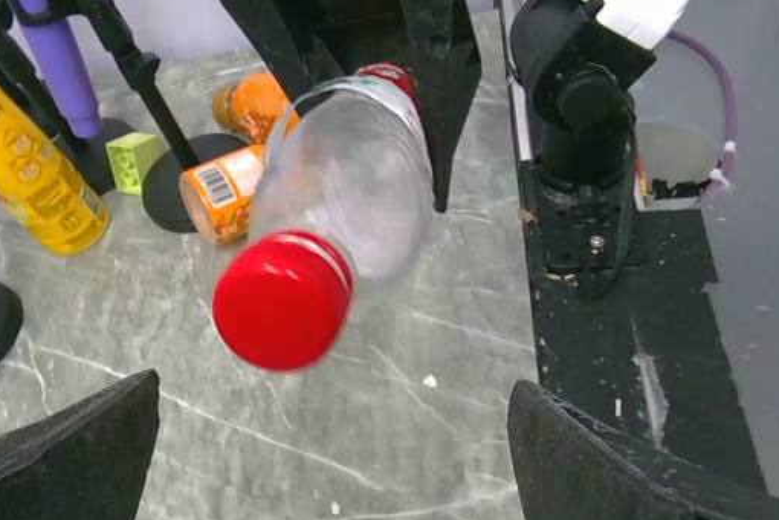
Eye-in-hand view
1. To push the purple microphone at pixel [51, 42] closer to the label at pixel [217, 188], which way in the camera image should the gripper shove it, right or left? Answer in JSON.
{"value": "right"}
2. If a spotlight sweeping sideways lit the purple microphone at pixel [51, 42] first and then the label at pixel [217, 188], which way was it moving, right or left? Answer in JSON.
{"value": "right"}
